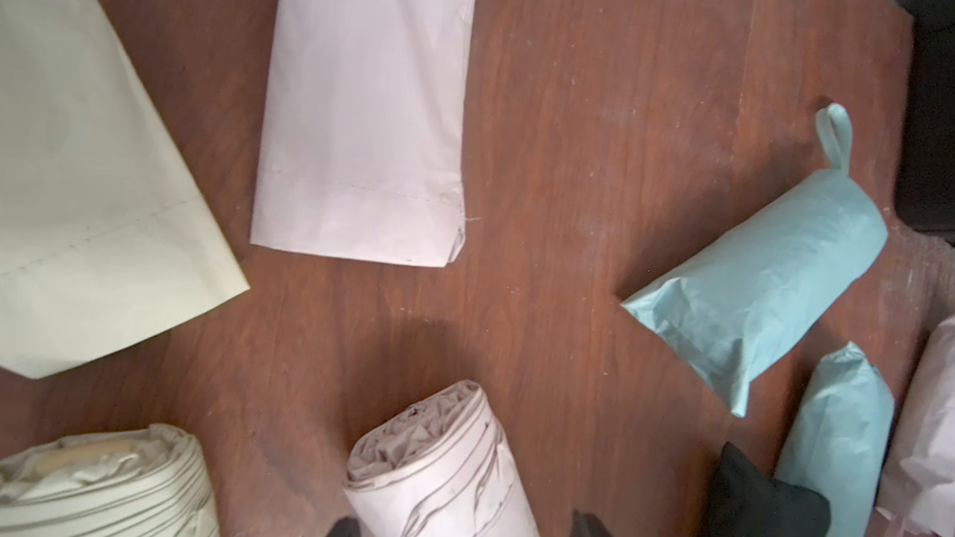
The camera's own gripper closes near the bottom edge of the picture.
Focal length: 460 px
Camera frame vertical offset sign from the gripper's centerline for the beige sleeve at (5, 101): up
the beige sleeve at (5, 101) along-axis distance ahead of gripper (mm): 70
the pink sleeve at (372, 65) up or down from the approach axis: up
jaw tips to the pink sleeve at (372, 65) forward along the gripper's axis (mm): 133
